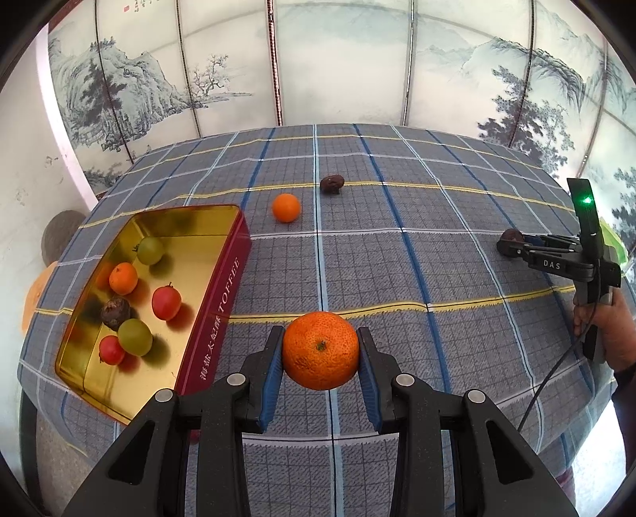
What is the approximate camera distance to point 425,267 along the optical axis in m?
0.248

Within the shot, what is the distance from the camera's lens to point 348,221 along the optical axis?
0.299m

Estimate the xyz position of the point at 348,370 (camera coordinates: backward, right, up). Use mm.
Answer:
(-92, 12, -41)

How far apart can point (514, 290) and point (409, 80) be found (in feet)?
2.850

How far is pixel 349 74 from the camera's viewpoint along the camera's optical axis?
675mm

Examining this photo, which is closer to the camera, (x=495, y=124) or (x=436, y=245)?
(x=436, y=245)

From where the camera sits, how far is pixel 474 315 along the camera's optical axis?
0.207 meters

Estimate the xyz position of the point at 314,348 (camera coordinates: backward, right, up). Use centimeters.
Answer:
(-9.2, -0.2, -3.1)

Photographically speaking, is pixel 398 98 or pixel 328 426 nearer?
pixel 328 426

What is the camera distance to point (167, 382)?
173mm

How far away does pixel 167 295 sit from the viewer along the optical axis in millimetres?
202

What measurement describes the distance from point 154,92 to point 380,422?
141.5cm

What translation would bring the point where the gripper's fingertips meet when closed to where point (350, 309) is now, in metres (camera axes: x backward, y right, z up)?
(-0.089, 0.029, -0.002)

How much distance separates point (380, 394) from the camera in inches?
2.71

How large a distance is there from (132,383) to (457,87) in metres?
1.172

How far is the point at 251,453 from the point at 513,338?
0.265 meters

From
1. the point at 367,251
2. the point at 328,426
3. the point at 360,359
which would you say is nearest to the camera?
the point at 360,359

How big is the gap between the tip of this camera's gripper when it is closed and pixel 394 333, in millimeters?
97

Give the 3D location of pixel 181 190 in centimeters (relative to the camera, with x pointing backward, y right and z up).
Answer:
(-37.3, -24.7, 14.1)

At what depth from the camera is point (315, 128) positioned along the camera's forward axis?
1.766 ft

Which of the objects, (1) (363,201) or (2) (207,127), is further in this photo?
(2) (207,127)

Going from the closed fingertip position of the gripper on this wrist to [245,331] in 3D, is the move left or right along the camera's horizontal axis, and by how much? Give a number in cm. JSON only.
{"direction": "left", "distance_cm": 6.5}

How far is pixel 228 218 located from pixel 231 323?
121 millimetres

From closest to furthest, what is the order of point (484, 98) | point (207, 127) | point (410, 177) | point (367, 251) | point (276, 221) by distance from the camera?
1. point (367, 251)
2. point (276, 221)
3. point (410, 177)
4. point (484, 98)
5. point (207, 127)

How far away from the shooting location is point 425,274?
9.51 inches

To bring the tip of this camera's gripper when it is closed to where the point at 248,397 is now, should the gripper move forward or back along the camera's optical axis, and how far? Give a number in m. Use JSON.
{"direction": "back", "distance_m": 0.062}

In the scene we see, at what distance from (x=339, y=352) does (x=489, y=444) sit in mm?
65
